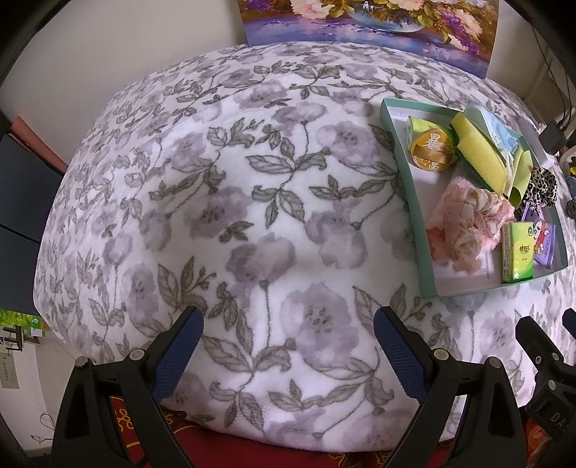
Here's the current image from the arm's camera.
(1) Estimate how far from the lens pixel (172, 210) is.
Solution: 22.9 cm
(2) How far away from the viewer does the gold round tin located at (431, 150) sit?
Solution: 17.2 cm
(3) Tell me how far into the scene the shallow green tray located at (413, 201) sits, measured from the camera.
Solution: 17.2 cm
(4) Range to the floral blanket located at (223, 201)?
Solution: 22.2 cm
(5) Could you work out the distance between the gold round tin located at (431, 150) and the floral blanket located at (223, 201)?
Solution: 22.4 cm
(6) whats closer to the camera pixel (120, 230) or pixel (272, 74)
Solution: Pixel (120, 230)
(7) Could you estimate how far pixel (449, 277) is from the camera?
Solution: 16.5 cm
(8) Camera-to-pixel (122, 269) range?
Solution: 21.9 cm
